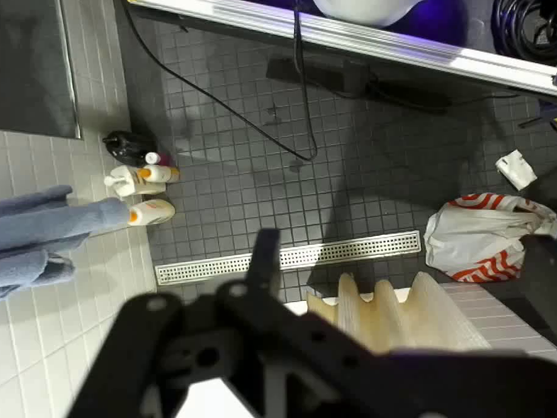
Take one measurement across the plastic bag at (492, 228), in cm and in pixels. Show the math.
Physical size ≈ 29.1 cm
Edges: (492, 193), (492, 280)
Apparent size = 280 - 193 = 87 px
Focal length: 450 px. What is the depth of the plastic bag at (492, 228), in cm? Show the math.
Distance from the camera = focal length × physical size / apparent size = 450 × 29.1 / 87 = 150.5 cm
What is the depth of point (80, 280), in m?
1.191
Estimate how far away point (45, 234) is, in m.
0.850
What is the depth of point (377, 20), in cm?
53.0
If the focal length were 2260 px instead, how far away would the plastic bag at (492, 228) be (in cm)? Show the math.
Distance from the camera = focal length × physical size / apparent size = 2260 × 29.1 / 87 = 755.9 cm
